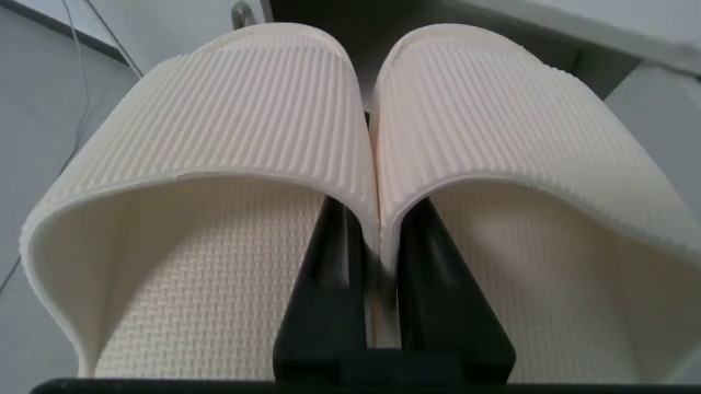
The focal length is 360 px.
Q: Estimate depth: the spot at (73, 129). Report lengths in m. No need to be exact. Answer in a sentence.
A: Relative to the camera, the spot at (73, 129) sits at a depth of 1.25 m.
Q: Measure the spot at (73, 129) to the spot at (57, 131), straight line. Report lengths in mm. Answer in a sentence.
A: The real-world distance between the spot at (73, 129) and the spot at (57, 131) is approximately 62 mm.
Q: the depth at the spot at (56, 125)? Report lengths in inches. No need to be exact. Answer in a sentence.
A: The estimated depth of the spot at (56, 125) from the camera is 50 in.
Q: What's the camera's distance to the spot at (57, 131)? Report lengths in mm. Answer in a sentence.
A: The camera sees the spot at (57, 131) at a depth of 1250 mm.
